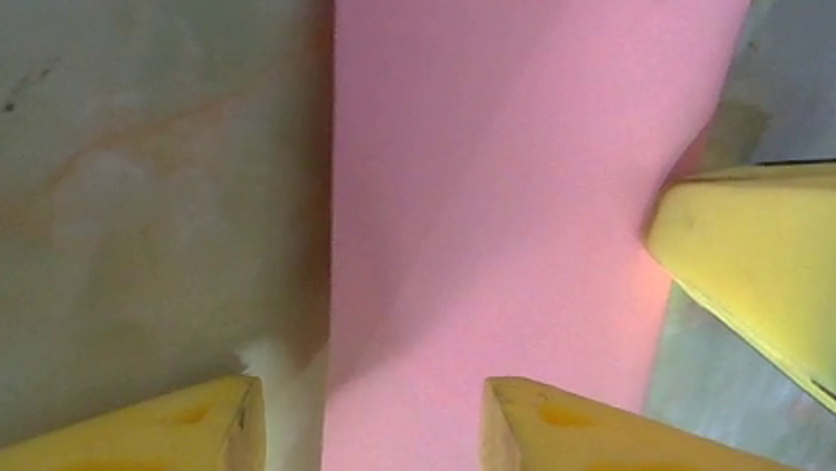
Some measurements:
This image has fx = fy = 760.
* **gripper move to the paper @ (557, 53) (L/R, U/D, F/B) (cm; count left and down and forward as positive):** [-2.8, -2.6, 3.8]
